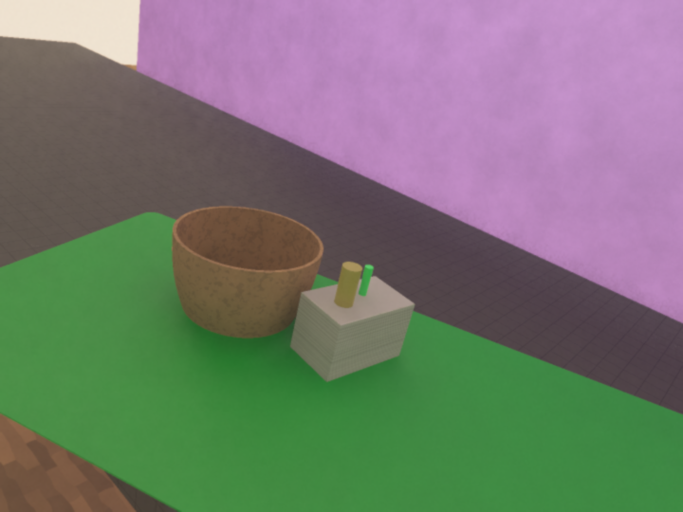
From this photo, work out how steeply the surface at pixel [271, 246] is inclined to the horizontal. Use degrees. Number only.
81
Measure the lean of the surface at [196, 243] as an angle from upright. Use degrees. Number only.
9
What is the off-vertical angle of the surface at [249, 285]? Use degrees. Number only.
3
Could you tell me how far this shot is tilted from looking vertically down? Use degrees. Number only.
65
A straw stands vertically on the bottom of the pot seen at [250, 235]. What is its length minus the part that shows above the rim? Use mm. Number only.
54
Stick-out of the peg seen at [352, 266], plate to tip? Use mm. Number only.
27
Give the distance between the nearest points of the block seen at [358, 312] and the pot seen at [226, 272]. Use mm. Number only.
7
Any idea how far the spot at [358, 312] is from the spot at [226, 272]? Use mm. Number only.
87
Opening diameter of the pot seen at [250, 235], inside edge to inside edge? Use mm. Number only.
101
